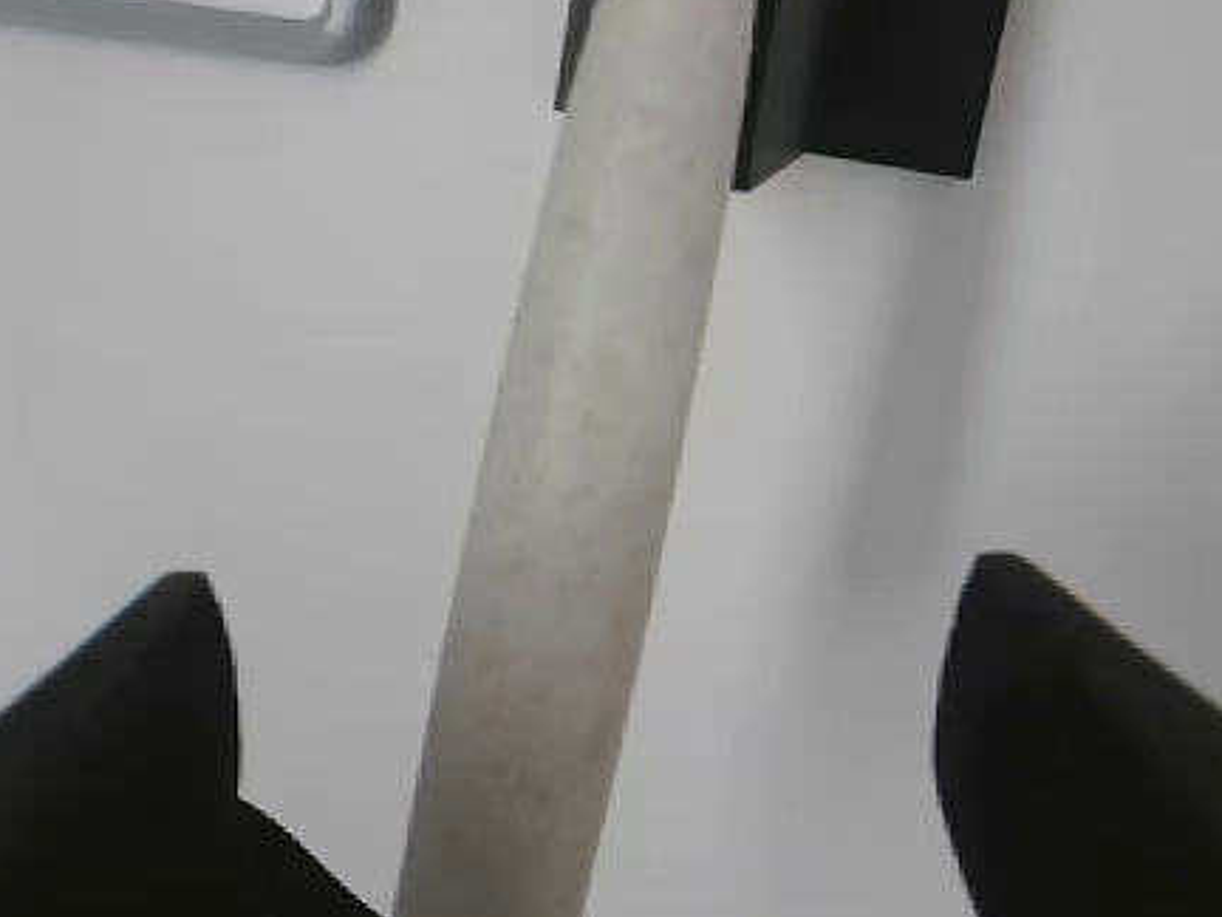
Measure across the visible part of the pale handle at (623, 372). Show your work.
Real size ≈ 1.8 cm
Edge pixels: (506, 348), (695, 387)
Size in pixels = √((695 − 506)² + (387 − 348)²) = 193 px
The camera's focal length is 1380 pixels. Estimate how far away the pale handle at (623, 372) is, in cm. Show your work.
Distance from the camera = focal length × real size / size in pixels = 1380 × 1.8 / 193 = 12.9 cm
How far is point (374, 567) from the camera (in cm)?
29.1
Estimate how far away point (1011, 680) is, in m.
0.103
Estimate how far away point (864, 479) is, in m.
0.265
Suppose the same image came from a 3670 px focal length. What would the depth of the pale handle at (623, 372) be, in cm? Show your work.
Distance from the camera = focal length × real size / size in pixels = 3670 × 1.8 / 193 = 34.2 cm
